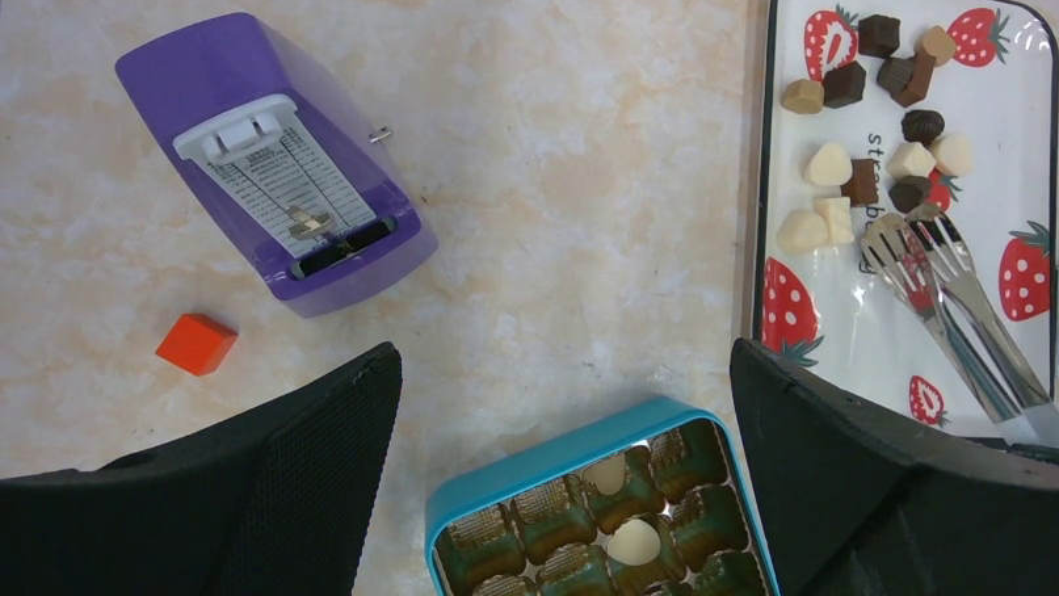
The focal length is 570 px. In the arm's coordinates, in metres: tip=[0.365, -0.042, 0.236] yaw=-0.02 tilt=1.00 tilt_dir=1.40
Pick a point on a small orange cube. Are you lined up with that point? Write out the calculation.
Small orange cube: at (198, 340)
Spot straight below the gripper: (485, 348)
Error right in the image ~ -0.155 m
Error up in the image ~ 0.004 m
Image right, in the arm's axes = (cos(yaw), sin(yaw)) = (cos(-0.02), sin(-0.02)) = (1.000, -0.020)
Image up, in the arm's axes = (-sin(yaw), cos(yaw)) = (0.020, 1.000)
Move = error right * image right + error up * image up = -0.155 * (1.000, -0.020) + 0.004 * (0.020, 1.000) = (-0.155, 0.007) m
Target = tip + move = (0.365, -0.042) + (-0.155, 0.007) = (0.210, -0.035) m
Distance to move = sqrt((-0.155)**2 + 0.007**2) = 0.155 m
Lined up (within 0.02 m)? 0.155 >= 0.02, so no
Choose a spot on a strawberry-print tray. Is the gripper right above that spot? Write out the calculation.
Strawberry-print tray: at (832, 320)
Spot straight below the gripper: (485, 348)
Error right in the image ~ 0.252 m
Error up in the image ~ 0.022 m
Image right, in the arm's axes = (cos(yaw), sin(yaw)) = (cos(-0.02), sin(-0.02)) = (1.000, -0.020)
Image up, in the arm's axes = (-sin(yaw), cos(yaw)) = (0.020, 1.000)
Move = error right * image right + error up * image up = 0.252 * (1.000, -0.020) + 0.022 * (0.020, 1.000) = (0.252, 0.017) m
Target = tip + move = (0.365, -0.042) + (0.252, 0.017) = (0.617, -0.025) m
Distance to move = sqrt(0.252**2 + 0.017**2) = 0.253 m
Lined up (within 0.02 m)? 0.253 >= 0.02, so no
